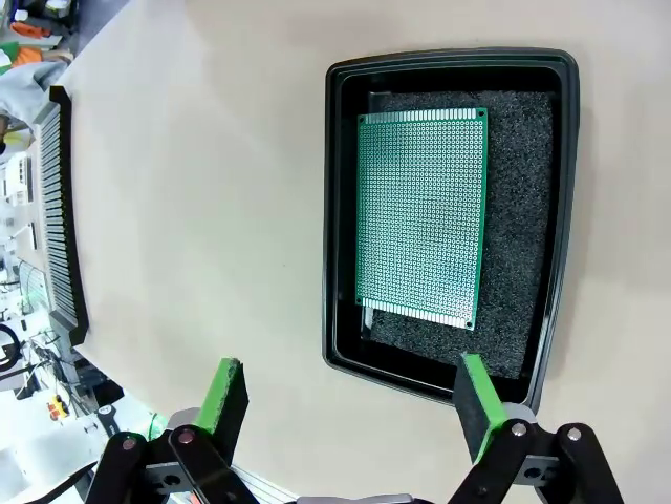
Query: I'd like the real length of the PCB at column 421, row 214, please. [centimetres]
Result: 12.1cm
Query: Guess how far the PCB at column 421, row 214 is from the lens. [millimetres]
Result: 209mm
